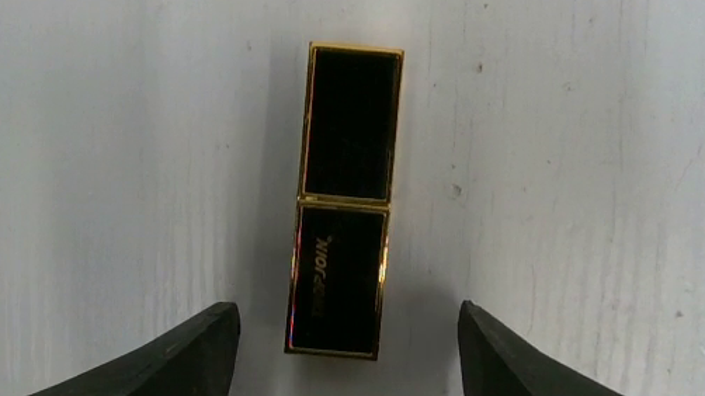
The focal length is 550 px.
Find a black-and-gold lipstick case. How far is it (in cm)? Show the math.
Pixel: (341, 200)
Edge pixels: (331, 354), (357, 47)
Apparent size = sqrt((357 - 331)^2 + (354 - 47)^2) = 308 px
Actual size ≈ 7.2 cm
Depth = focal length * actual size / apparent size = 550 * 7.2 / 308 = 12.9 cm
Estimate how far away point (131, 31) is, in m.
0.148
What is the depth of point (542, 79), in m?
0.151
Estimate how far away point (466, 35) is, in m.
0.150
